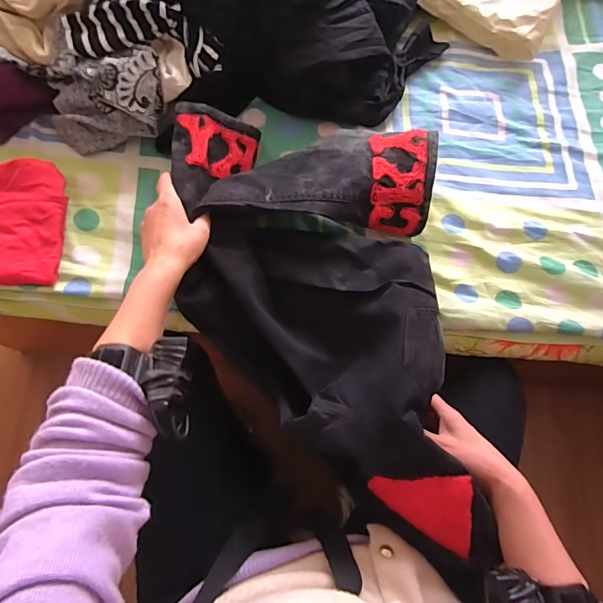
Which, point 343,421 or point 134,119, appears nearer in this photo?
point 343,421

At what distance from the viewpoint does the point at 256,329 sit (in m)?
0.486

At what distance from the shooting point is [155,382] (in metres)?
0.371

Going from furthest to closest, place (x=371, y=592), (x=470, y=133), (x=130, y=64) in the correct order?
(x=470, y=133)
(x=130, y=64)
(x=371, y=592)

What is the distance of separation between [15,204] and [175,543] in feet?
1.614

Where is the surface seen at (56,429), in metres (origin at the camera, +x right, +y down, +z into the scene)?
(-0.193, 0.100, 0.327)

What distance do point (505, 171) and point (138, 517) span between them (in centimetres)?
64.5

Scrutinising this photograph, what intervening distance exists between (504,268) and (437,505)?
326 millimetres

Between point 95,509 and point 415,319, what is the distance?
328 mm

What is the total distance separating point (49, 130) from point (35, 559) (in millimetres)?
581

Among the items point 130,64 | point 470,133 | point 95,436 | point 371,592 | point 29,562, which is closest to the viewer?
point 29,562

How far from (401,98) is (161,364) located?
534mm

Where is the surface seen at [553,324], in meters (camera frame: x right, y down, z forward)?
(0.327, 0.030, 0.540)

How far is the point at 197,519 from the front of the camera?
0.565 meters

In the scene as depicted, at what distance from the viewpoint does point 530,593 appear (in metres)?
0.383

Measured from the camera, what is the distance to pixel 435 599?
0.433 metres

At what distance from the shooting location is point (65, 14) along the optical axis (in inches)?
21.62

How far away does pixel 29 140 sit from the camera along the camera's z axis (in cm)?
60.7

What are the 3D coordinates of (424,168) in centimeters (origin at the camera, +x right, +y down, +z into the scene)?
(15.8, -17.1, 53.3)

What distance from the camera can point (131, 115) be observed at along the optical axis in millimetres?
547

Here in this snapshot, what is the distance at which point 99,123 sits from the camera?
1.852ft

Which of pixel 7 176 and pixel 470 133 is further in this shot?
pixel 470 133

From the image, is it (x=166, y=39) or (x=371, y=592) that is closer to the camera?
(x=371, y=592)
